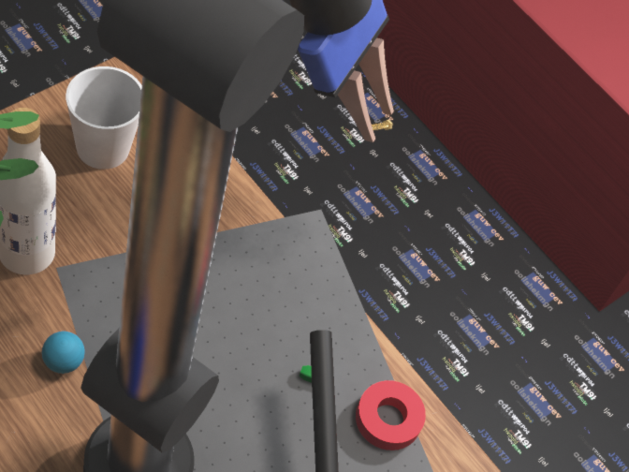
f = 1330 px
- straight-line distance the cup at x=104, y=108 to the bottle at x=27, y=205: 0.24 m
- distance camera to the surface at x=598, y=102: 2.14 m
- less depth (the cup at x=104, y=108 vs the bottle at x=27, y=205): the bottle
